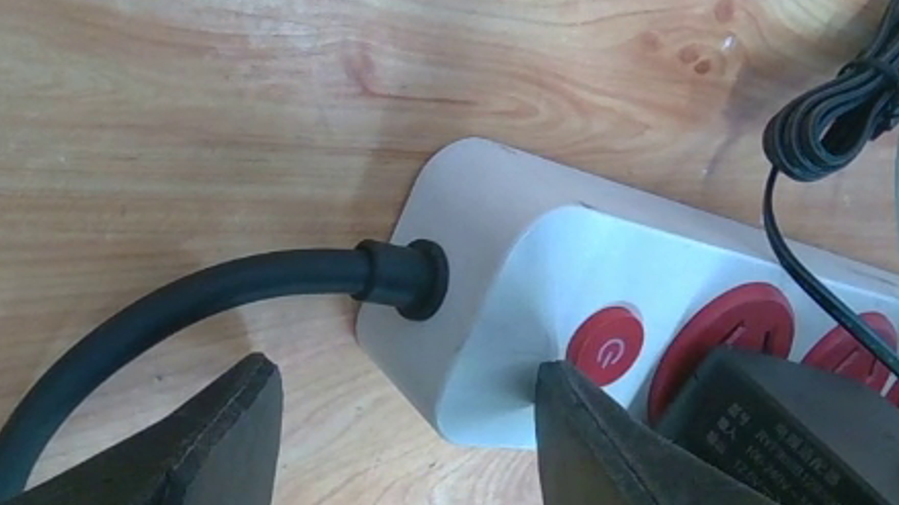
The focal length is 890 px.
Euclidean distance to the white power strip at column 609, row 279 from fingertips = 3.7 centimetres.
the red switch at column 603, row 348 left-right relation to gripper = Right.
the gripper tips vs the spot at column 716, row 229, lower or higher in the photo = Lower.
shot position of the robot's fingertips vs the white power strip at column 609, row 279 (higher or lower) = Lower.
